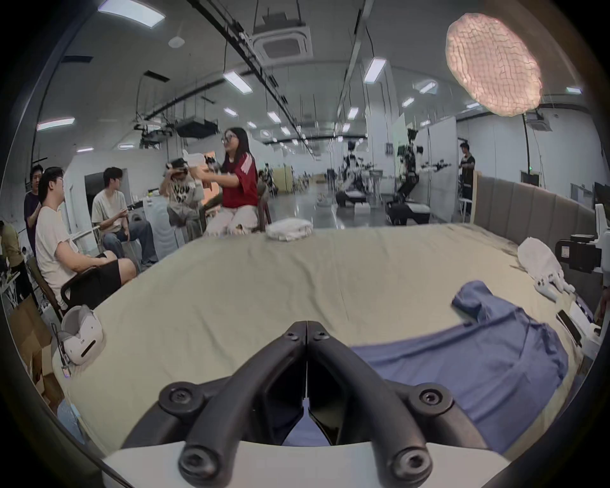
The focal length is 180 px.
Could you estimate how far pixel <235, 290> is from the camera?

~51 cm

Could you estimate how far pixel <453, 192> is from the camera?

~213 cm

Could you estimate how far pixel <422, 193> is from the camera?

~327 cm

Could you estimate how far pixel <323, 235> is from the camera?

~92 cm

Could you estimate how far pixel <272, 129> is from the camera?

~665 cm

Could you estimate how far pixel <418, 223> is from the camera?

~240 cm

